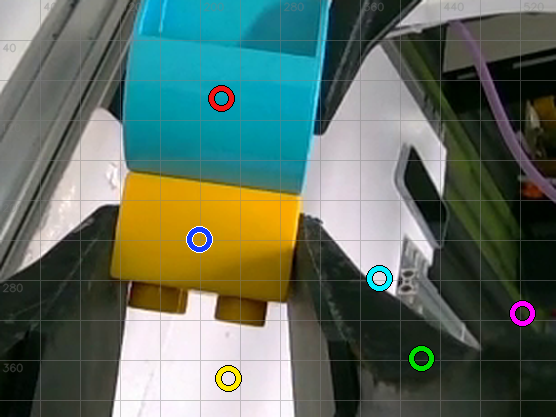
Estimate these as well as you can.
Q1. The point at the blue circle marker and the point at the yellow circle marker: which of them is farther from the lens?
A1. point at the yellow circle marker

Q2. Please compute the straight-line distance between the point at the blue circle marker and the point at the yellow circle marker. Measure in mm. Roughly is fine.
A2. 512

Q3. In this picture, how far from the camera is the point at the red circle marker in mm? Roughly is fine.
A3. 123

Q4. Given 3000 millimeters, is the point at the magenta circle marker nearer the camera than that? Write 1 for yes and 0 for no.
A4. 0

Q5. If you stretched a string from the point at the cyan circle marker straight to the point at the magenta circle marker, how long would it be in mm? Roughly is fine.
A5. 3650

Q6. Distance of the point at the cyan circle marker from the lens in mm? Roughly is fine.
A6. 878

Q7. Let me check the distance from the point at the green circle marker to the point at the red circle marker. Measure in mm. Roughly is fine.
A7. 63

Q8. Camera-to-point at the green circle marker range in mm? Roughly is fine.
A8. 77

